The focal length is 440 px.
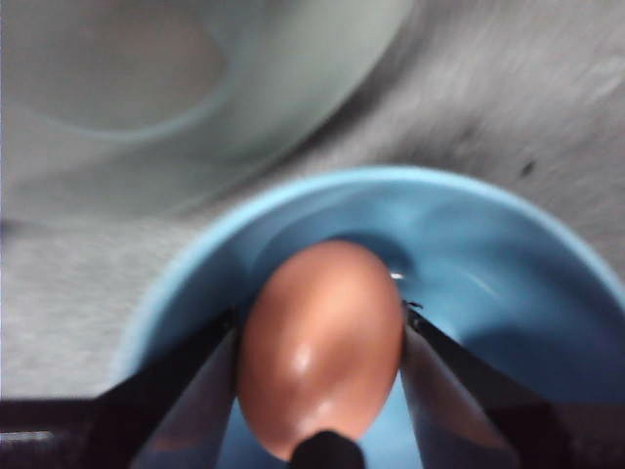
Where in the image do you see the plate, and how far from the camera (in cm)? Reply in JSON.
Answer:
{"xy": [508, 263], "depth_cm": 11.4}

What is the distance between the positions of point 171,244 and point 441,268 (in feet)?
0.30

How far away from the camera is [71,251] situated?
0.15m

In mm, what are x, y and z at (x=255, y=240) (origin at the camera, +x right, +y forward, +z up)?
(-16, 107, -2)

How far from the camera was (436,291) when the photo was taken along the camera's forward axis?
5.37 inches

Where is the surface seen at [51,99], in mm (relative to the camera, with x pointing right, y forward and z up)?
(-93, 153, 47)

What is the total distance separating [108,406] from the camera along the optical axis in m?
0.06

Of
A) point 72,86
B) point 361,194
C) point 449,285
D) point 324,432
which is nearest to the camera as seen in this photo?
point 324,432

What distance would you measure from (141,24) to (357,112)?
82 millimetres

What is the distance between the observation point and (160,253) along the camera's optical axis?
15.3 centimetres

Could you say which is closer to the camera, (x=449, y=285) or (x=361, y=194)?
(x=361, y=194)

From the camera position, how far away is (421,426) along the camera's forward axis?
11.4 cm

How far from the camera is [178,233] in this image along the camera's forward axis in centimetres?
15.2

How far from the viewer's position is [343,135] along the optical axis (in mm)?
151

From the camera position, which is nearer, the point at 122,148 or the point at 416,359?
the point at 416,359

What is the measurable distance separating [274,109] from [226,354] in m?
0.08

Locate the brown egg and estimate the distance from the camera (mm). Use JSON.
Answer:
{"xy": [321, 341], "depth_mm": 102}

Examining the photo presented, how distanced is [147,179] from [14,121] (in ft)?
0.17

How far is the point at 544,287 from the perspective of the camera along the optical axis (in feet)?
0.36
